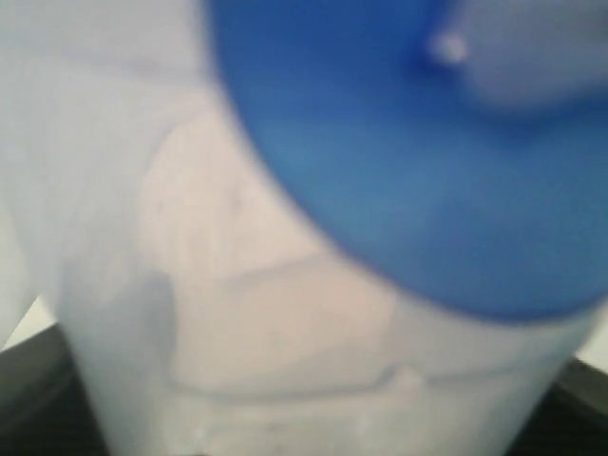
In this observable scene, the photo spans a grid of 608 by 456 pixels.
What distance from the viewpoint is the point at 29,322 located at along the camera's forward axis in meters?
0.425

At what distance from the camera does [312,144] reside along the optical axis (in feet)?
0.840
